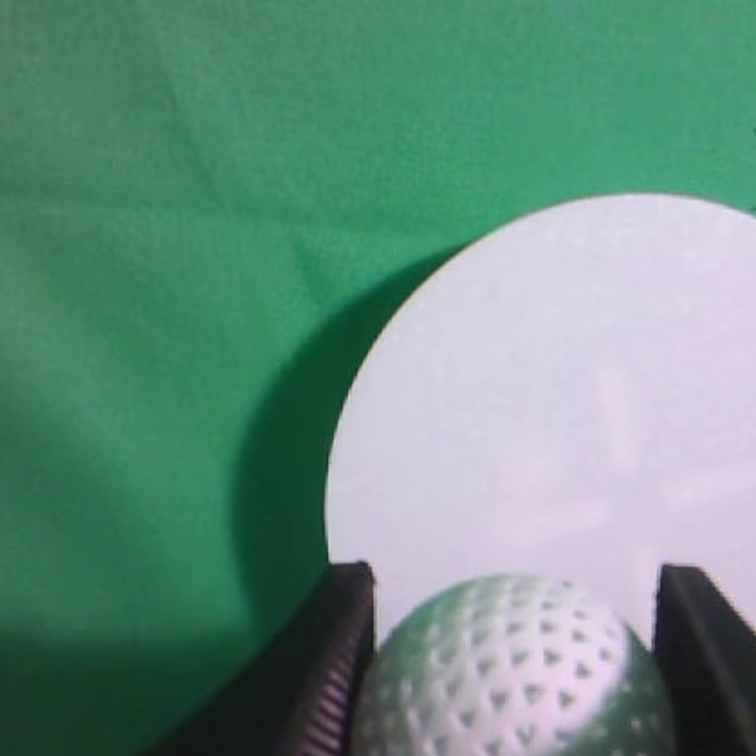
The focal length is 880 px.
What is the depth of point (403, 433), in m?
0.17
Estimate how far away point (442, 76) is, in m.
0.18
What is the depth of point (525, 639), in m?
0.10
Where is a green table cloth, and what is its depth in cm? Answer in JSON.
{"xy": [110, 271], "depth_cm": 18.0}
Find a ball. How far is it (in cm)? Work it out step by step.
Pixel: (515, 724)
Edge pixels: (356, 719), (672, 719)
Size in the image = 672 − 356 = 316 px
Physical size ≈ 3.5 cm
Distance from the camera = focal length × physical size ÷ size in the image = 880 × 3.5 ÷ 316 = 9.7 cm
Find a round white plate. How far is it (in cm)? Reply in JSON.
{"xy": [650, 399], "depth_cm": 17.7}
